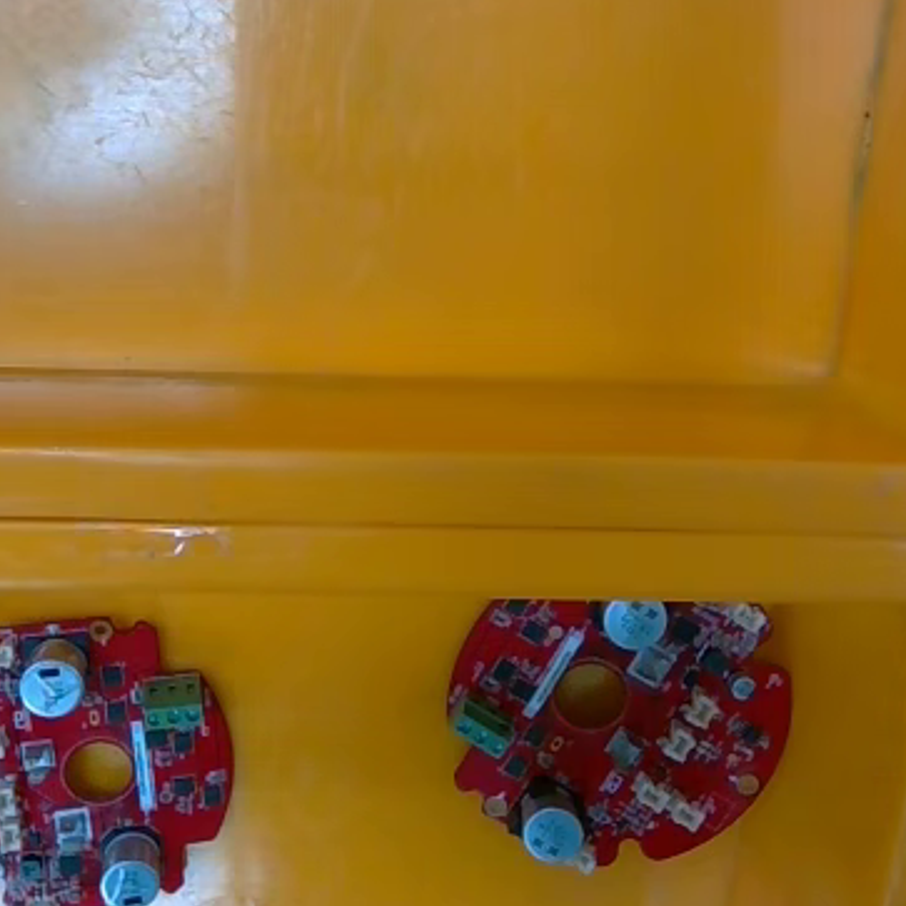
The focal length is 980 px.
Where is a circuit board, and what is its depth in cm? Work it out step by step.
Position in the image: (685, 727)
Edges: (459, 733), (784, 738)
Size in the image = √((784 − 459)² + (738 − 733)²) = 325 px
Actual size ≈ 8.8 cm
Distance = focal length × actual size ÷ size in the image = 980 × 8.8 ÷ 325 = 26.5 cm
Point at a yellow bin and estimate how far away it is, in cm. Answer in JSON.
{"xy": [235, 240], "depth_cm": 24.1}
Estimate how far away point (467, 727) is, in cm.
26.2
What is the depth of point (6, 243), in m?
0.24
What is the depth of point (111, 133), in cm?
23.4
